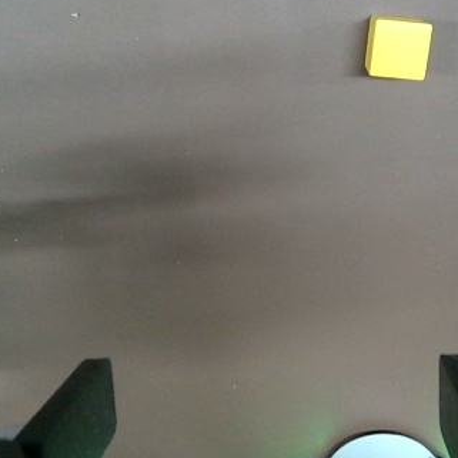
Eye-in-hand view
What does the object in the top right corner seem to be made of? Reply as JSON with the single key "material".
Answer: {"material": "painted wood or plastic"}
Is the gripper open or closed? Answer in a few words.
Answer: Open, with fingers apart
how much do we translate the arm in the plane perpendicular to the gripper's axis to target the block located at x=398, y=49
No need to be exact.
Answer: 88 mm right, 121 mm up
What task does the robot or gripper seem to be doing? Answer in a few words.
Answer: Probably picking or placing a yellow cube
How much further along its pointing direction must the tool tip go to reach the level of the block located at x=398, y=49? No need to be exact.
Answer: 331 mm
